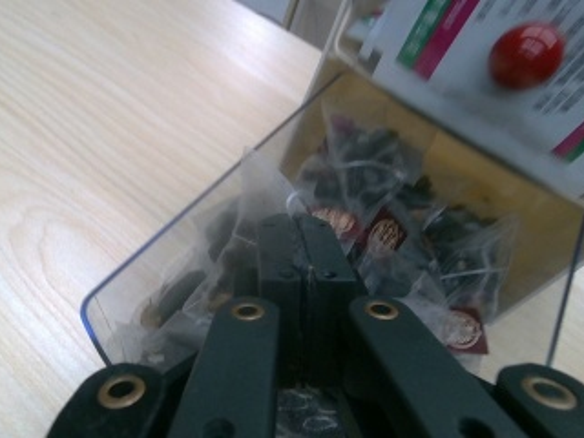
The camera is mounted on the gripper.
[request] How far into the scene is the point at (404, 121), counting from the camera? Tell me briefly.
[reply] Looks like 17.4 centimeters.
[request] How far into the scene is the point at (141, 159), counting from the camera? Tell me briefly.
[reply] Looks like 23.1 centimeters.
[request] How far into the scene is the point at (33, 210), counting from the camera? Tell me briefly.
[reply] Looks like 18.4 centimeters.
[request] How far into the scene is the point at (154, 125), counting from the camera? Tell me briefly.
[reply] Looks like 25.6 centimeters.
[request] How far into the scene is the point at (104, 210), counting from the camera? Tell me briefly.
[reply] Looks like 19.8 centimeters.
